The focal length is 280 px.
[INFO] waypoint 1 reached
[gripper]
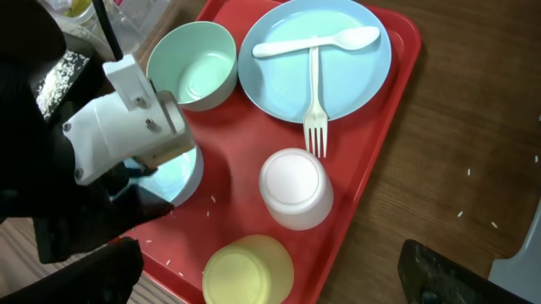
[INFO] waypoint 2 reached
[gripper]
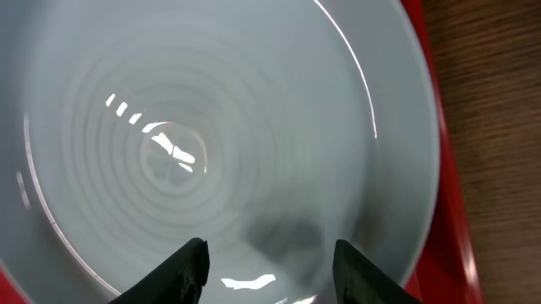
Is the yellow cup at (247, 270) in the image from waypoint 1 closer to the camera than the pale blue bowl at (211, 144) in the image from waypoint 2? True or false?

False

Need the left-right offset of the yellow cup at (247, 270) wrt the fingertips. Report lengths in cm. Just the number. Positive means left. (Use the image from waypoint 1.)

1.6

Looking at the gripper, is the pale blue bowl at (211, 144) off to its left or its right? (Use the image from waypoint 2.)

left

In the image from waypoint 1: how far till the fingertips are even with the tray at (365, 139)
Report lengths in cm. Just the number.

21.8

